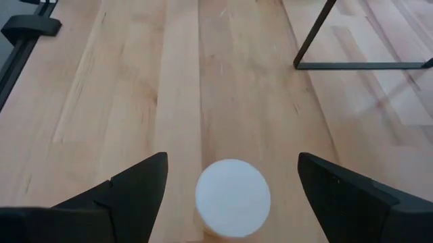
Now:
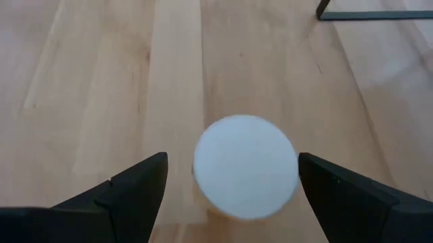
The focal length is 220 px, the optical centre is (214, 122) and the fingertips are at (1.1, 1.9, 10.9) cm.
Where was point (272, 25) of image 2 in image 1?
[257, 73]
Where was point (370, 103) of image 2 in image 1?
[337, 140]
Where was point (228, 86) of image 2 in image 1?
[221, 126]
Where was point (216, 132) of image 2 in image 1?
[213, 173]
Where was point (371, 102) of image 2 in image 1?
[338, 139]
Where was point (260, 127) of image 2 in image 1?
[244, 168]
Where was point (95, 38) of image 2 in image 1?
[112, 83]
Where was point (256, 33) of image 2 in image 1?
[244, 80]
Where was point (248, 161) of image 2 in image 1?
[235, 193]
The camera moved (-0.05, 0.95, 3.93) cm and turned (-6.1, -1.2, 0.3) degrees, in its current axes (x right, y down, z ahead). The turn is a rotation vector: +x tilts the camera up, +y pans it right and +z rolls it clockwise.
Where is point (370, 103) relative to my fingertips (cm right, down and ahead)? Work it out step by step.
In image 1: (337, 140)
Lens distortion: small
With the camera's turn undone = (337, 140) rotated by (6.1, 1.2, -0.3) degrees = (343, 116)
Disparity in x = 343 - 370 = -27 px
Pixels from centre = 343 - 214 = 129 px
Depth = (focal length * move right - pixels from centre * move ahead) / disparity = (220 * (-0.05) - 129 * 3.93) / (-27) = (-11 - 506.97) / (-27) = -517.97 / (-27) = 19.2 cm
Right of the camera: about 13.8 cm
Down from the camera: about -1.7 cm
From the fingertips = (right, down, depth) - fingertips = (13.8, -1.7, 19.2) - (1.1, 1.9, 10.9) = (12.7, -3.6, 8.3) cm
Between the fingers? no
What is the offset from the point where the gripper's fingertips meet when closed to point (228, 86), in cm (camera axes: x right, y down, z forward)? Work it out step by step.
In image 1: (221, 126)
Lens distortion: small
With the camera's turn undone = (221, 126) rotated by (6.1, 1.2, -0.3) degrees = (226, 102)
Disparity in y = 102 - 86 = 16 px
Pixels from centre = 102 - 122 = -20 px
Depth = (focal length * move down - pixels from centre * move ahead) / disparity = (220 * 0.95 - (-20) * 3.93) / 16 = (209 - (-78.6)) / 16 = 287.6 / 16 = 18.0 cm
Right of the camera = (x - centre x) * depth / focal length = (228 - 214) * 18.0 / 220 = 1.1 cm
Down from the camera = (y - centre y) * depth / focal length = (86 - 122) * 18.0 / 220 = -2.9 cm
From the fingertips = (right, down, depth) - fingertips = (1.1, -2.9, 18.0) - (1.1, 1.9, 10.9) = (0.0, -4.8, 7.1) cm
Between the fingers? no
